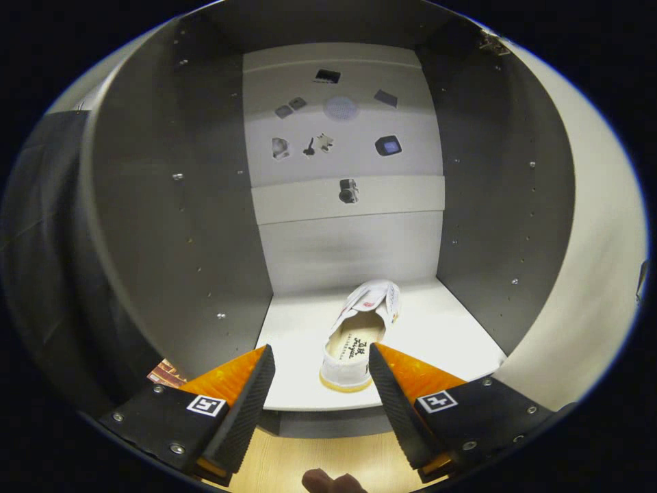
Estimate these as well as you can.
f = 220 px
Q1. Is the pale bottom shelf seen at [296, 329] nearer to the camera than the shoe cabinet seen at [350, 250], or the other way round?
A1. The pale bottom shelf.

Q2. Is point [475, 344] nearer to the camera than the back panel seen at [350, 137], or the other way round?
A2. Point [475, 344].

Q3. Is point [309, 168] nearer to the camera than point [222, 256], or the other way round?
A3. Point [222, 256].

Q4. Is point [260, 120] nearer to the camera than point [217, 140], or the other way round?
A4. Point [217, 140].

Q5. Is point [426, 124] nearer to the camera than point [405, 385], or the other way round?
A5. Point [405, 385].

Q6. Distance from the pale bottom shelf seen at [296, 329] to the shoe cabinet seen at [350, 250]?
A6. Approx. 7.3 inches.

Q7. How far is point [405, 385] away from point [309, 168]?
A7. Approx. 14.2 inches.

